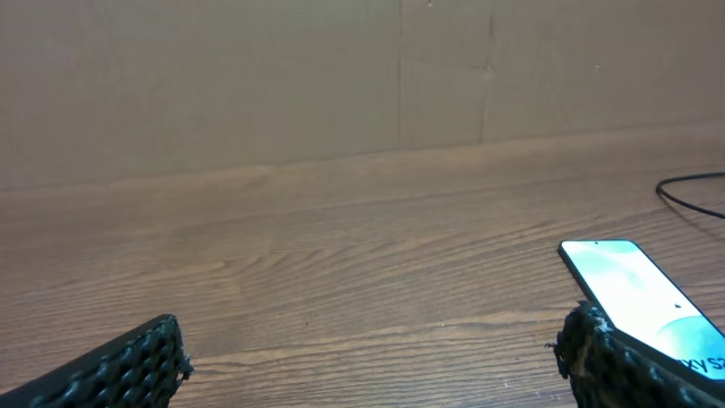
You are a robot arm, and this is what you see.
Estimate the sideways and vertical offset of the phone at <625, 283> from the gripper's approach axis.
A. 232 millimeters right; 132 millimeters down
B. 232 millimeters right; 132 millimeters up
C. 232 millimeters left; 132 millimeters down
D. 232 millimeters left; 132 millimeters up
A
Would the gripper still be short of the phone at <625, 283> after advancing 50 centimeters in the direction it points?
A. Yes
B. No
B
